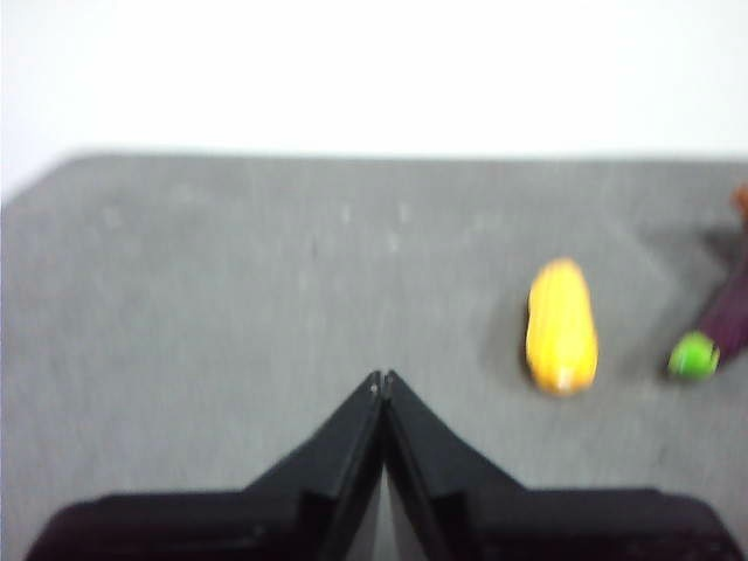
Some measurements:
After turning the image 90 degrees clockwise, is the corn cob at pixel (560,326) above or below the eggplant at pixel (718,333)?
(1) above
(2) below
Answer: (1)
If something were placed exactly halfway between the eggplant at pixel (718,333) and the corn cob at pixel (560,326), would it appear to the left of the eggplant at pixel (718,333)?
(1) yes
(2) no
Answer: (1)
